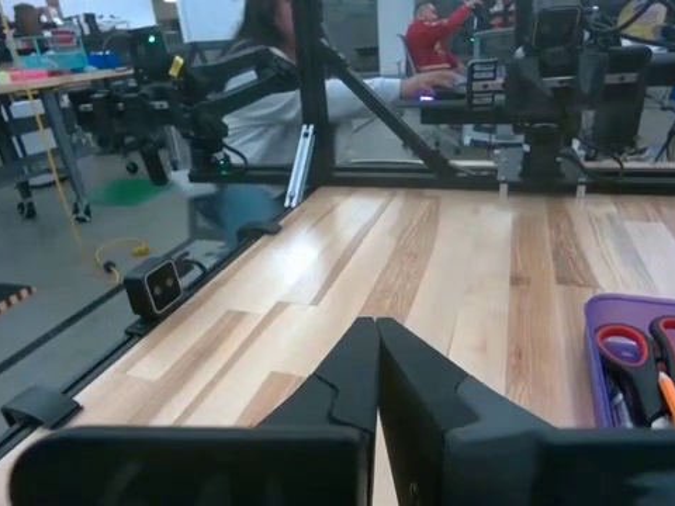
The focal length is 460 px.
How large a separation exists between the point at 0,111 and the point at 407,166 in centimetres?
412.1

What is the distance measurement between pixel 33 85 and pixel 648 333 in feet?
10.25

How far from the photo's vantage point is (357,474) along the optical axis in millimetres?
36

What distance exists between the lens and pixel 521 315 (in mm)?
413

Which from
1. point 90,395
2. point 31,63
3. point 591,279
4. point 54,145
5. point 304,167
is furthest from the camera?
point 54,145

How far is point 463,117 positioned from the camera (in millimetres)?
574

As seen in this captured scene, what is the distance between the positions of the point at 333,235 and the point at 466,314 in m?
0.24

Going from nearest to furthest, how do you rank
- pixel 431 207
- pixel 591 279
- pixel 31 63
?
pixel 591 279, pixel 431 207, pixel 31 63

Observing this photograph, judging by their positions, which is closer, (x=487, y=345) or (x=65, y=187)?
(x=487, y=345)

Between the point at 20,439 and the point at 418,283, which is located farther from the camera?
the point at 418,283

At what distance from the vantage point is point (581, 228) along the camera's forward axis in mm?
571

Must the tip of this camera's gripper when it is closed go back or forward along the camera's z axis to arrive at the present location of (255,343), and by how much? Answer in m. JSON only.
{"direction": "forward", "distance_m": 0.296}

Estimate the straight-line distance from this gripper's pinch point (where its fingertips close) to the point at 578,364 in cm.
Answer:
30.3

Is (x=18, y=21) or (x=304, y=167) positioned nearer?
(x=304, y=167)

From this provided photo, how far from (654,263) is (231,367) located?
0.44 meters

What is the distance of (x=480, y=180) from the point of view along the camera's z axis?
73.5 centimetres

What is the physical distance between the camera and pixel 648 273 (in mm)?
461

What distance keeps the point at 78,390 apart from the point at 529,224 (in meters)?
0.53

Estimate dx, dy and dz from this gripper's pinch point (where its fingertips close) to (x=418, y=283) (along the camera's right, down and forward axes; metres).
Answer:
(0.076, 0.012, 0.371)

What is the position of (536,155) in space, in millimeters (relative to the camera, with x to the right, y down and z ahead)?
(293, -144, 675)

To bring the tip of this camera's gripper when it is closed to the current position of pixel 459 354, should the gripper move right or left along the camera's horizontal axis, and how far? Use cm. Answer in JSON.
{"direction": "right", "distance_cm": 9.0}

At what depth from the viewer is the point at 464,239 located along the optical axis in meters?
0.57

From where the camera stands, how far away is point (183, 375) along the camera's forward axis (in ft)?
1.22

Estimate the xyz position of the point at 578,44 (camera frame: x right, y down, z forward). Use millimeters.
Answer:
(268, -232, 509)

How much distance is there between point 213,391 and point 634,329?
0.32 m

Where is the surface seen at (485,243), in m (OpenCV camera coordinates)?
(0.178, -0.011, 0.551)

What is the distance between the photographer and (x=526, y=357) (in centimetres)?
36.0
